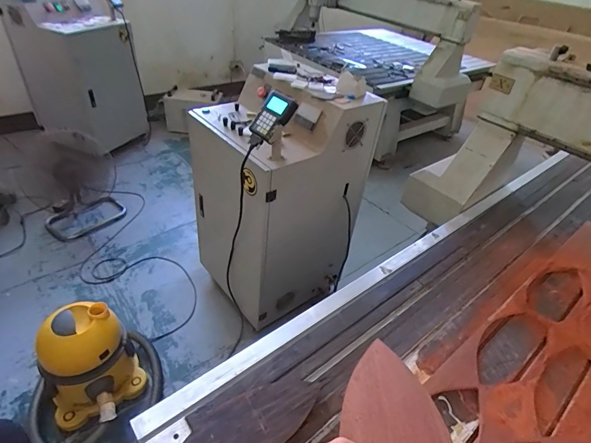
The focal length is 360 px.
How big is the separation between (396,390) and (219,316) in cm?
145.5

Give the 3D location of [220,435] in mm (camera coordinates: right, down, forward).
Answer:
(-144, 414, 691)

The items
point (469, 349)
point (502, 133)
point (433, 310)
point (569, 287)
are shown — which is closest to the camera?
point (469, 349)

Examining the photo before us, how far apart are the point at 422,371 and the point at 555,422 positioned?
0.294 meters

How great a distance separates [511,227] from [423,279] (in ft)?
1.805

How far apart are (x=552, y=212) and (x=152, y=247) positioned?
2069mm

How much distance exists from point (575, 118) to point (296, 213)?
3.297ft

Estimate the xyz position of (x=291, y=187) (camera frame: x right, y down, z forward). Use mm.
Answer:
(-16, -126, 1315)

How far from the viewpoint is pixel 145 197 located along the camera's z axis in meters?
2.557

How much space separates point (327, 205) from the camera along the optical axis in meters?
1.512

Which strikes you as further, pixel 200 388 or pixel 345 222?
pixel 345 222

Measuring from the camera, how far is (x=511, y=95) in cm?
130.7

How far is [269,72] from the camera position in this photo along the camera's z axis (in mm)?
1484

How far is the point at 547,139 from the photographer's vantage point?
124.5 cm

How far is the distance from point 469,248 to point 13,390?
1.890 m

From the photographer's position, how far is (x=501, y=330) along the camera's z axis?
3.199ft

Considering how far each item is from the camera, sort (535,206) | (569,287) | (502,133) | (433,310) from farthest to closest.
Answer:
(535,206) → (502,133) → (569,287) → (433,310)

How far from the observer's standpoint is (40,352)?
1217mm

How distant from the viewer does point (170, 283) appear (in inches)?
77.46

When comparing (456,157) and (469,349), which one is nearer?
(469,349)

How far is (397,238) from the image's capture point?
247.0 cm

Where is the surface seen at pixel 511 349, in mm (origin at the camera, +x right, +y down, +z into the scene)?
(564, 335, 936)

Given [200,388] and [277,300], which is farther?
[277,300]
